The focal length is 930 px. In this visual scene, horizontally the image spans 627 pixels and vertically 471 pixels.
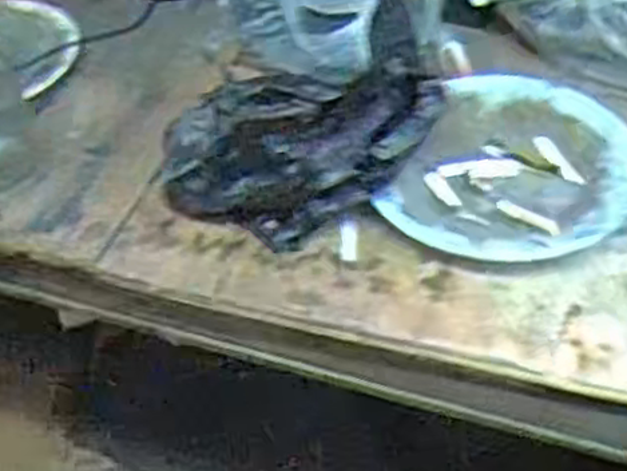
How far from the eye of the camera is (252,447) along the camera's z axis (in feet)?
4.486

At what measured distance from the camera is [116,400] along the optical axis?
143.9 centimetres

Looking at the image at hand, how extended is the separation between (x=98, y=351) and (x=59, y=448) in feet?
0.511

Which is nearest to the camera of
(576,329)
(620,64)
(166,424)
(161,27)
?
(576,329)

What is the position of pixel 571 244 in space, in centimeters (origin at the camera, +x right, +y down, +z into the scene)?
(16.4, 0.6, 58.7)

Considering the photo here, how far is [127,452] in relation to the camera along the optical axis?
4.552 feet

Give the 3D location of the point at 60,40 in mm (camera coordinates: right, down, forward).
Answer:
(-220, -170, 819)

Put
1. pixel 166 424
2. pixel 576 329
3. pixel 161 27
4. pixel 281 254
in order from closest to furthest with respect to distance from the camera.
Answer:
pixel 576 329
pixel 281 254
pixel 161 27
pixel 166 424

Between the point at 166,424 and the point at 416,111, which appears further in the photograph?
the point at 166,424

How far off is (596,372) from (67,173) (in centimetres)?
40.9

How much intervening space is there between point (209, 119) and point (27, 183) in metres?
0.143

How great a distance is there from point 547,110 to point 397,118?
0.132 metres

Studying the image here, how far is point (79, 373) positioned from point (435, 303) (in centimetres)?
99.0

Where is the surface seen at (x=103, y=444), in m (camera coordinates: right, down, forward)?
(-0.316, 0.315, 1.422)

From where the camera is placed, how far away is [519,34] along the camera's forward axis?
0.753 m

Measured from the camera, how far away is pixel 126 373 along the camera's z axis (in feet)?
4.715

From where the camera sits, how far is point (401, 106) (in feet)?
2.080

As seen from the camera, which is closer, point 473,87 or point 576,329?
point 576,329

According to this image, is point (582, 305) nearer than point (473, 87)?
Yes

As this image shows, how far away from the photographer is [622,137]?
2.184 feet

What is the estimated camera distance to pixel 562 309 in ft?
1.956

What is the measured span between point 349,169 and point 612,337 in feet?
0.658

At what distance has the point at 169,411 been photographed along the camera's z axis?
4.586 feet
